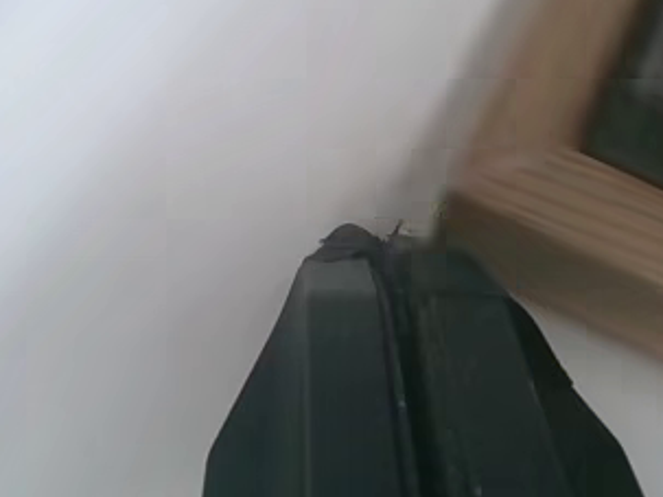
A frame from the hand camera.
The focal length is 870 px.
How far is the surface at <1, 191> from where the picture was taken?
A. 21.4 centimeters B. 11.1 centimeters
B
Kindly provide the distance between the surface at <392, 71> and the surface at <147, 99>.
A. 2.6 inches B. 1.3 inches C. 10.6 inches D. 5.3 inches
B
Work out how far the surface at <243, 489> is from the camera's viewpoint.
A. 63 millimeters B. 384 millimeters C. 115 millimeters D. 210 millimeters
A
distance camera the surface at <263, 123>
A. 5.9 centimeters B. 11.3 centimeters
B
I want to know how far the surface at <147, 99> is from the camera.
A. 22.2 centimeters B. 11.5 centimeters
B
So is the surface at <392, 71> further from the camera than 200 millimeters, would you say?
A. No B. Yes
A
